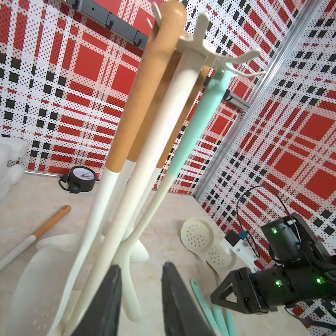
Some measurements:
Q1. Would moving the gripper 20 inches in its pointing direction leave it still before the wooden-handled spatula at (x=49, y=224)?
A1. Nope.

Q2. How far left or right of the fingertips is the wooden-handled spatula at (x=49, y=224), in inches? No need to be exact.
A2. Just about 8 inches left.

